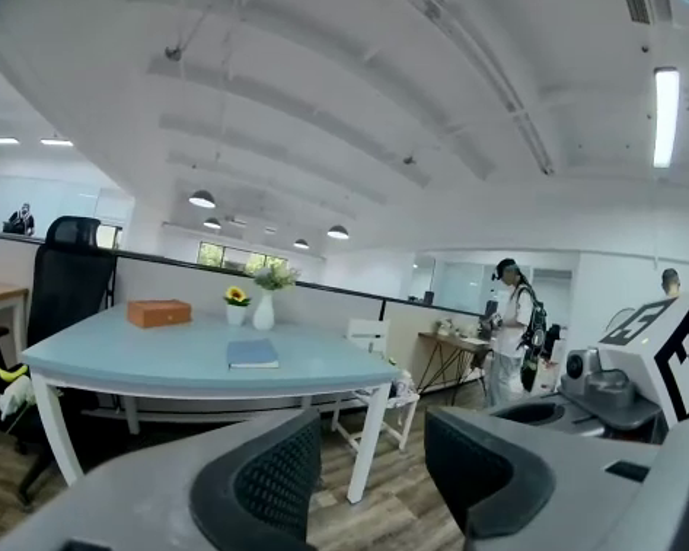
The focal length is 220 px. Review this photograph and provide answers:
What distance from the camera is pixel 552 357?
2.570 metres

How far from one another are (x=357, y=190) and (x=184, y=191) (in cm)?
447.7

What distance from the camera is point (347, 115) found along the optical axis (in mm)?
3249

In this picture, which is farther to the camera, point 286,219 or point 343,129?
point 286,219

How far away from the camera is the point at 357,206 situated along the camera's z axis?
6176 millimetres

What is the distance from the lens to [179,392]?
43.7 cm

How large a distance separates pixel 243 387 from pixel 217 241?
6672mm

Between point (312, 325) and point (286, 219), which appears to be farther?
point (286, 219)

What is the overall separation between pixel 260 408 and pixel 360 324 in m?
0.903

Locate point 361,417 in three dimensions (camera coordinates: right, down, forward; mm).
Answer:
(121, 1146, 1552)

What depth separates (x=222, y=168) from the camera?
4.601 meters

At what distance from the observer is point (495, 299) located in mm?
3135

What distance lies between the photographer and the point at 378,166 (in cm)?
442.1

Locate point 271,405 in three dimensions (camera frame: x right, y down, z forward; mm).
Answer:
(-519, 876, 1327)

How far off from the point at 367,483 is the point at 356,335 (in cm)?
90.3

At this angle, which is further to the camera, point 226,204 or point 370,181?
point 226,204

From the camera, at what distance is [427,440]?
0.247 feet

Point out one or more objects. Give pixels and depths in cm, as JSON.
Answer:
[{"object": "small blue book", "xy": [252, 353], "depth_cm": 67.4}]
